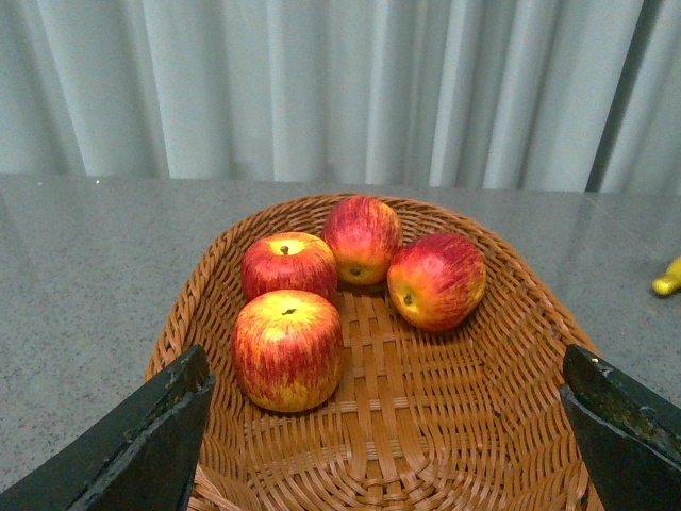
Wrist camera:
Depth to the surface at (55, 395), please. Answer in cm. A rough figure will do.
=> 28 cm
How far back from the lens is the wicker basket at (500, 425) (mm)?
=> 252 mm
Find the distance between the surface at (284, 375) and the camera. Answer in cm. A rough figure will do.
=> 23 cm
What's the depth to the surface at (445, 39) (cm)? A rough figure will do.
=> 57 cm
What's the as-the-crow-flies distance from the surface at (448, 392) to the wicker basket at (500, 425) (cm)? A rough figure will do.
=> 4 cm
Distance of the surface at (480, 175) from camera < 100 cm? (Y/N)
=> Y
